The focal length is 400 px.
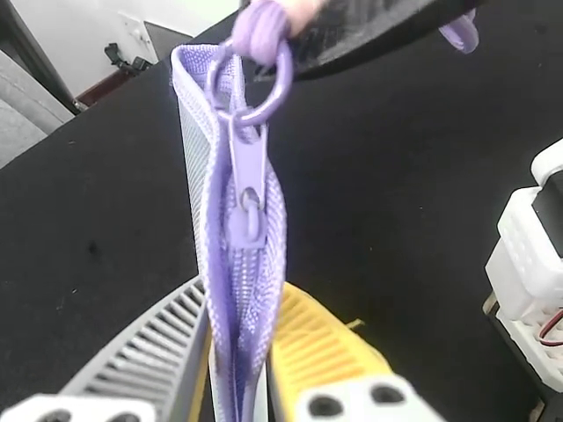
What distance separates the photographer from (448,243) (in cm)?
30.8

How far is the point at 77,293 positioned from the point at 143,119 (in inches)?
7.89

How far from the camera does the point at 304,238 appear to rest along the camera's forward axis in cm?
33.0

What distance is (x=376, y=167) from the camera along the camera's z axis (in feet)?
1.200

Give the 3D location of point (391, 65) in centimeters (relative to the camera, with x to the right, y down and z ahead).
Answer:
(13.7, -16.0, 45.8)

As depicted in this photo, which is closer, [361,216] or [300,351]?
[300,351]

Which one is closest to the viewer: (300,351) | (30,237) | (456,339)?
(300,351)

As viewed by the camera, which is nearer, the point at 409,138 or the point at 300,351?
the point at 300,351

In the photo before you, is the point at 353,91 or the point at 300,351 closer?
the point at 300,351

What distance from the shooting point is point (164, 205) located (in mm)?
347

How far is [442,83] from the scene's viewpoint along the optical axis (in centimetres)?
42.6

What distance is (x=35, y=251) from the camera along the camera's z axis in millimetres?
341

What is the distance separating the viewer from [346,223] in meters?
0.332

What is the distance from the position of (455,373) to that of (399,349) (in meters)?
0.034

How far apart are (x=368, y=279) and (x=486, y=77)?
27.3cm

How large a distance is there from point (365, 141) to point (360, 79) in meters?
0.104

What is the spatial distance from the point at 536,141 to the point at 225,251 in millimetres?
366

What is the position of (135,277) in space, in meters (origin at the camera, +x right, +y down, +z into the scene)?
(-0.104, 0.055, 0.307)

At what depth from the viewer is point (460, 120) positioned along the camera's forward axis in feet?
1.274

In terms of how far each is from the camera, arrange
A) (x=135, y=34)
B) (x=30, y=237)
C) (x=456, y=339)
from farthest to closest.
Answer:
(x=135, y=34)
(x=30, y=237)
(x=456, y=339)

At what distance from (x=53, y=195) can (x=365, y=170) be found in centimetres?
29.4

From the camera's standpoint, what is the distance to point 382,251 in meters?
0.311

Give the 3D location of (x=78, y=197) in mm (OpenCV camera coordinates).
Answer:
(-178, -8, 372)
